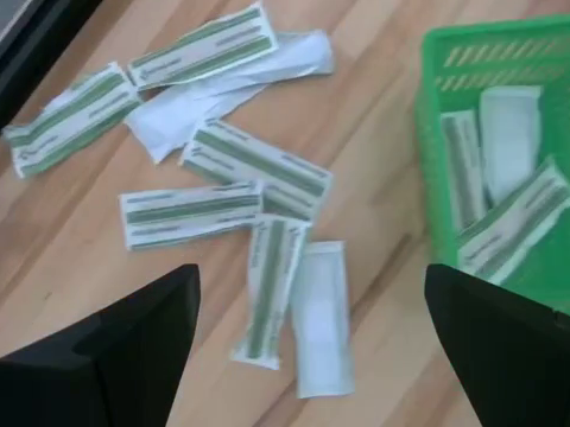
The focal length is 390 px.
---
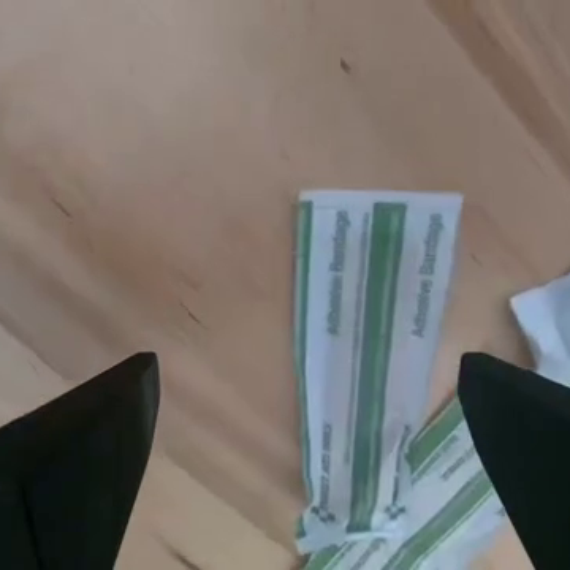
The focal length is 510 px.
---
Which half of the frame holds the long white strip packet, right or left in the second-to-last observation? left
